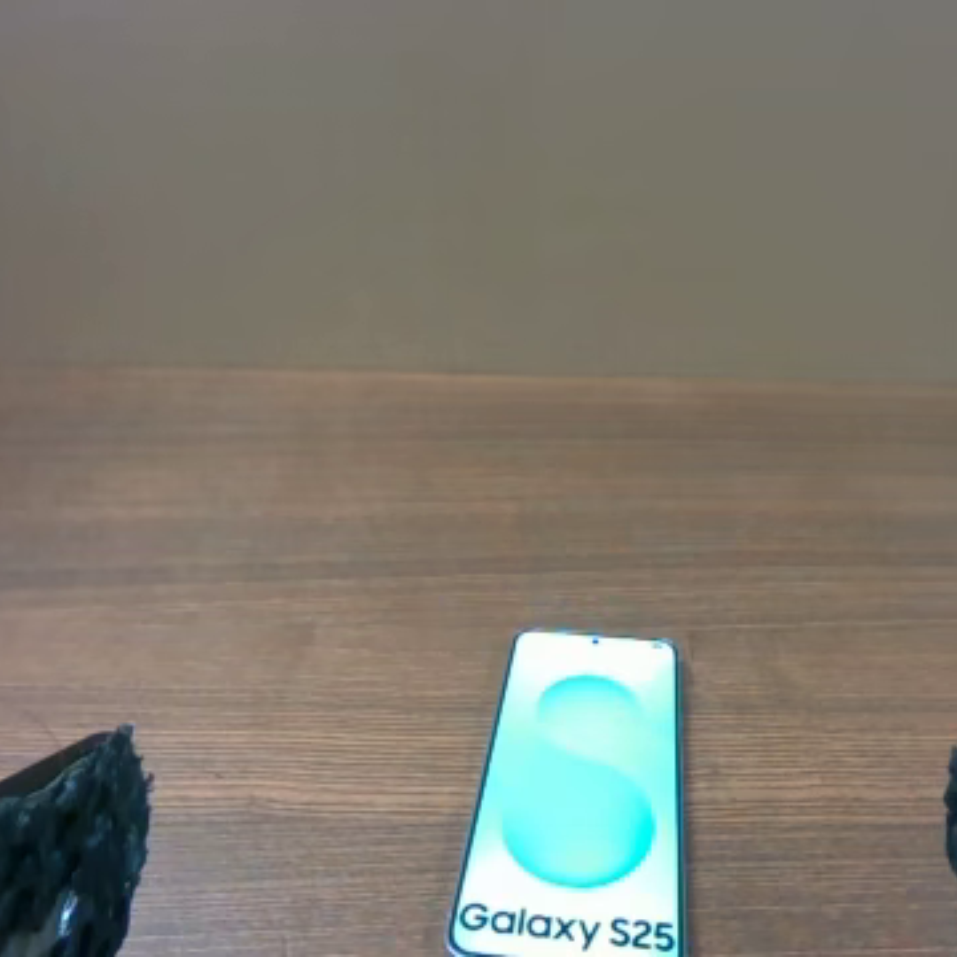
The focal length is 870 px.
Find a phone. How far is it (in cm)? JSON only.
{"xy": [575, 841], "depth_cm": 27.2}
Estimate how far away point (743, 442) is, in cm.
54.1
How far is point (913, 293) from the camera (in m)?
0.603
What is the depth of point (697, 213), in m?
0.570
